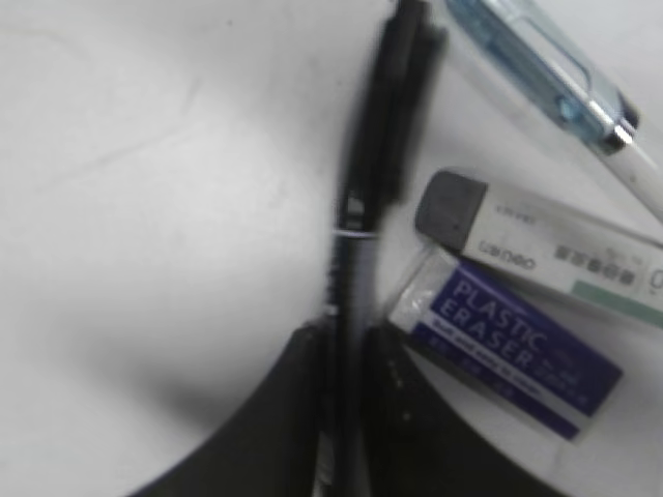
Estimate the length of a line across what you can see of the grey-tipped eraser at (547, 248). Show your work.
Actual size ≈ 1.7 cm
Edges: (534, 282), (564, 205)
Apparent size = sqrt((564 - 534)^2 + (282 - 205)^2) = 83 px
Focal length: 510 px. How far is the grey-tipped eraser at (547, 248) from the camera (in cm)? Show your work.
Depth = focal length * actual size / apparent size = 510 * 1.7 / 83 = 10.4 cm
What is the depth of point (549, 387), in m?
0.105
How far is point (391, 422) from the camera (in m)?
0.083
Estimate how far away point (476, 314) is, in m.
0.104
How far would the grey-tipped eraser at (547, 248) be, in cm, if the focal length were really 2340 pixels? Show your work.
Depth = focal length * actual size / apparent size = 2340 * 1.7 / 83 = 47.9 cm
